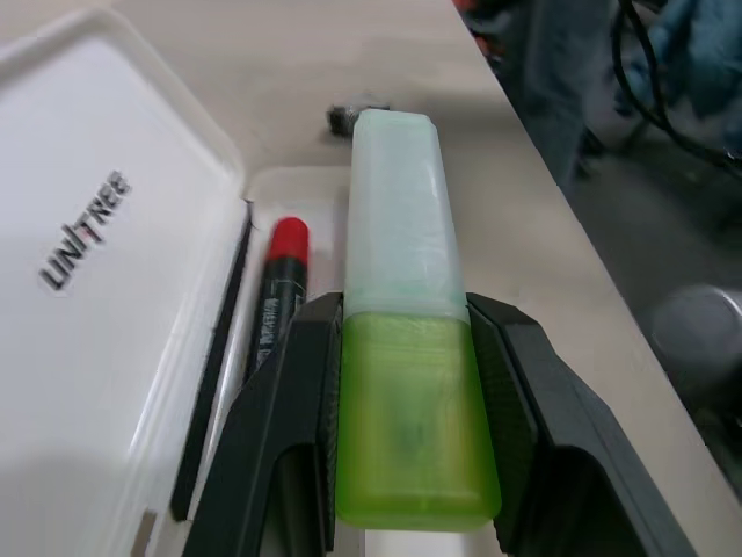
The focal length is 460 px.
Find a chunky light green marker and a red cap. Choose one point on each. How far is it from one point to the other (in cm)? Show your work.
Chunky light green marker: pixel (415, 461), depth ≈ 7.2 cm
Red cap: pixel (290, 243), depth ≈ 20.3 cm
Offset across the image ≈ 6.2 cm
Depth offset = 20.3 - 7.2 = 13.1 cm
Total distance = √(offset across the image² + depth offset²) = √(6.2² + 13.1²) = 14.5 cm
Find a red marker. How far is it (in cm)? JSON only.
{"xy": [284, 273], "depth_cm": 18.9}
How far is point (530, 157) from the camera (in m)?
0.298
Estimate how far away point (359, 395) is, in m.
0.079
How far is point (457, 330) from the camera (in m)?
0.088
